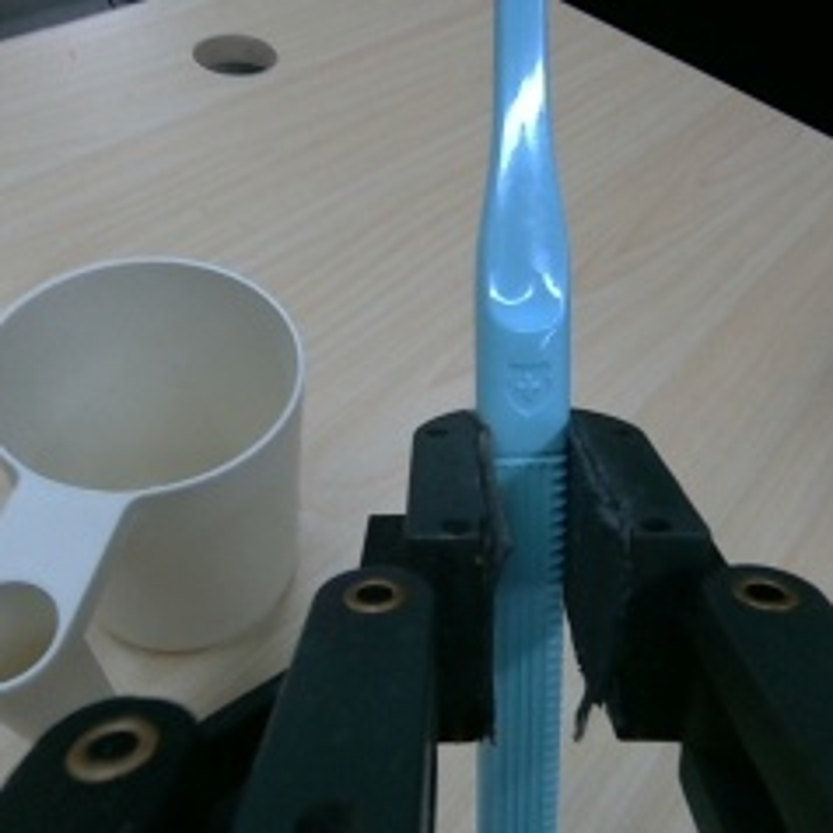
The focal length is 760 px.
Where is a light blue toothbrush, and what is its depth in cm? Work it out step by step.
Pixel: (523, 264)
Edges: (484, 420), (568, 420)
Span in pixels = 568 - 484 = 84 px
Physical span ≈ 1.1 cm
Depth = focal length × physical span / span in pixels = 760 × 1.1 / 84 = 10.0 cm
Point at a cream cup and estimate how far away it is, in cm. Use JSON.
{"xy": [141, 435], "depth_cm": 23.4}
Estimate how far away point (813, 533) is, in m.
0.30
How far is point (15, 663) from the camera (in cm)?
15.3
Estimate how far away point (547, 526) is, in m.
0.10
